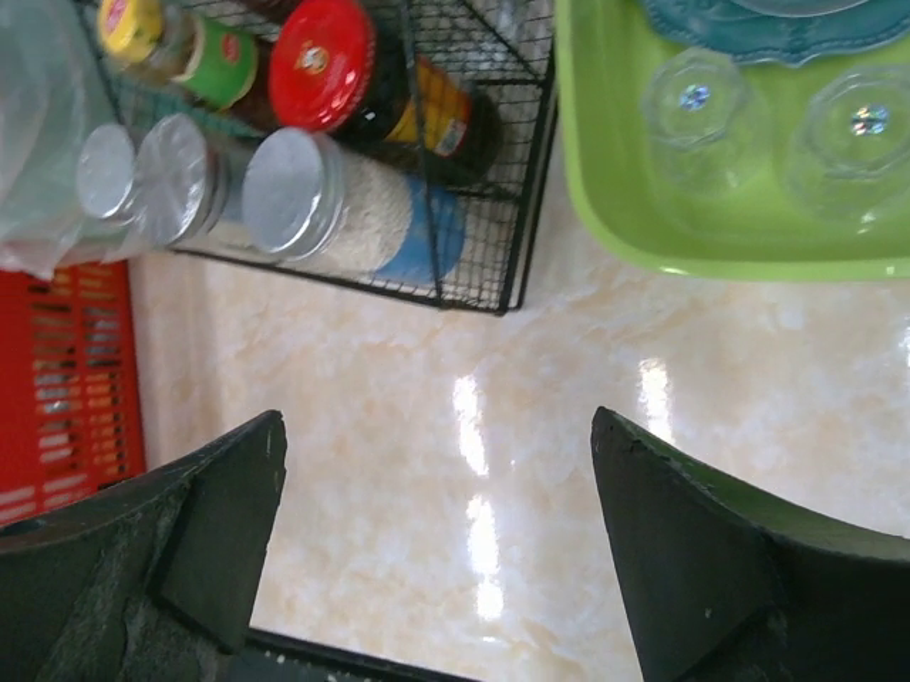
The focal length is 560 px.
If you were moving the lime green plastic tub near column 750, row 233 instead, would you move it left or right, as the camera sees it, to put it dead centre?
left
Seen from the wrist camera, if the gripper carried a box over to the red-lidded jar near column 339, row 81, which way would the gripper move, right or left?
left
